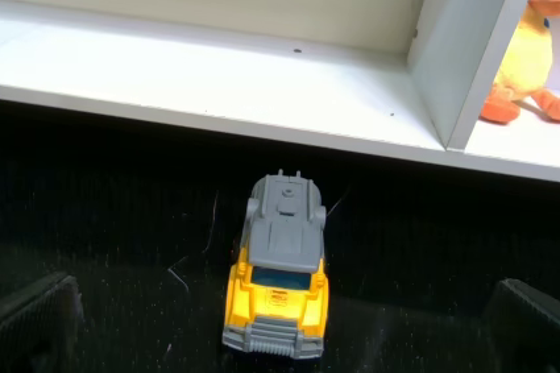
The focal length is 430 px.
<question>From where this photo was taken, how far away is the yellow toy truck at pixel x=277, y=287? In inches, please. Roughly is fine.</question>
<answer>9 in</answer>
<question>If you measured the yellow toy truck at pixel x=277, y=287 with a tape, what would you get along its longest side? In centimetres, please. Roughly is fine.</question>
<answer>11 cm</answer>
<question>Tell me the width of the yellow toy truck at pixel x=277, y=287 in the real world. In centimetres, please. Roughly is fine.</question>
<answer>5 cm</answer>
